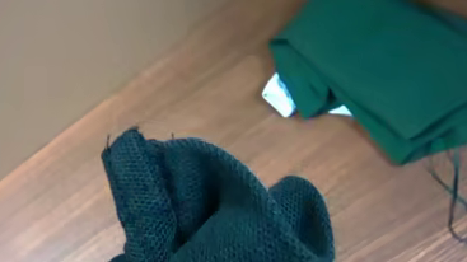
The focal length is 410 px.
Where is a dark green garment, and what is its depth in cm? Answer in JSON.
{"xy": [381, 54], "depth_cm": 52.5}
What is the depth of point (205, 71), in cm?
70.3
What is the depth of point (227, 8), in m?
0.751
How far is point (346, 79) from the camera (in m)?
0.529
